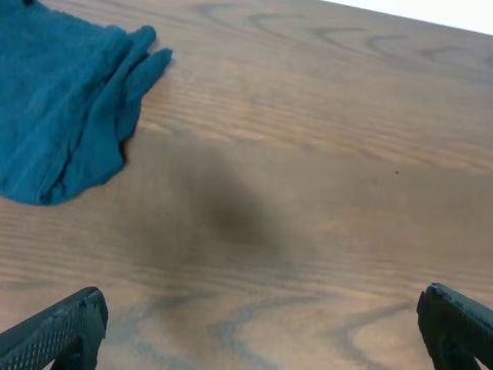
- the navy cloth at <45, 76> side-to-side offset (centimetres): 24.1 to the left
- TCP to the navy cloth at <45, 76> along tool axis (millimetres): 311
